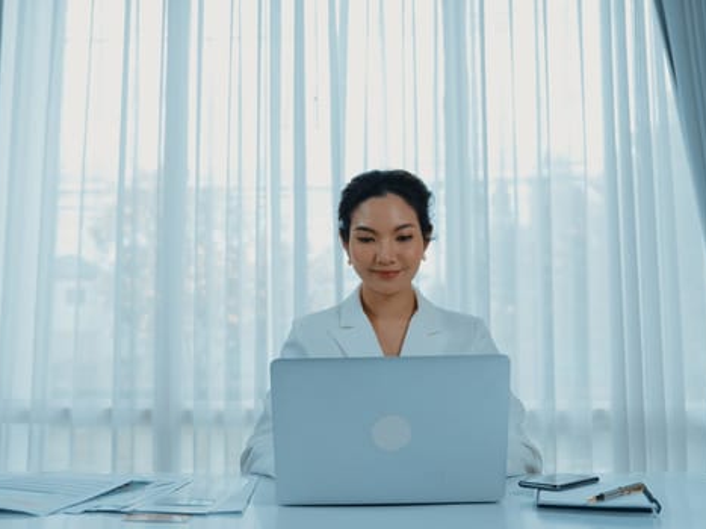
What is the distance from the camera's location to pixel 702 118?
2885 mm

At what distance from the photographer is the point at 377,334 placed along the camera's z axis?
2.15 metres

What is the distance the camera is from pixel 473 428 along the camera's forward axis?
47.0 inches

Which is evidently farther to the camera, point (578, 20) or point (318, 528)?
point (578, 20)

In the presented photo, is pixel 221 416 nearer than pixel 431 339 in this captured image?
No

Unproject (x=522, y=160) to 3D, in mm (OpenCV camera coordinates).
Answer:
(621, -380, 2949)

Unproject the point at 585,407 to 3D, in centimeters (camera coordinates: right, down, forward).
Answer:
(83, 51, 286)

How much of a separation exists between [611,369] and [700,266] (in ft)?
1.63

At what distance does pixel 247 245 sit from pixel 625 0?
1.67 m

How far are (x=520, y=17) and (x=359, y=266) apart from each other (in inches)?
55.9

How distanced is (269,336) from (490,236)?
0.89m

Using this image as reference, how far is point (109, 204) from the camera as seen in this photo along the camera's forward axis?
3030mm

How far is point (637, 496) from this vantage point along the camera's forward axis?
1.23 metres

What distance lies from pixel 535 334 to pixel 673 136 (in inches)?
35.3

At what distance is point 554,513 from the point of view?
1.20 m

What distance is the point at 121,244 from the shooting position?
298 cm

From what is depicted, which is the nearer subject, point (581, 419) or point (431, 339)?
point (431, 339)

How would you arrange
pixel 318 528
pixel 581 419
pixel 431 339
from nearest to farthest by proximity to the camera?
pixel 318 528 → pixel 431 339 → pixel 581 419

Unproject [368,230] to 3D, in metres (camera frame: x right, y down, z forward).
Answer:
(0.04, -0.09, 2.10)

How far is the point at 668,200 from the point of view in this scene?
9.53ft

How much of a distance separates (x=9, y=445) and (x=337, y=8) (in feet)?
6.83

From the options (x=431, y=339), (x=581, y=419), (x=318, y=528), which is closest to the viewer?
(x=318, y=528)

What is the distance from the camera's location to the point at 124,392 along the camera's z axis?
295 centimetres
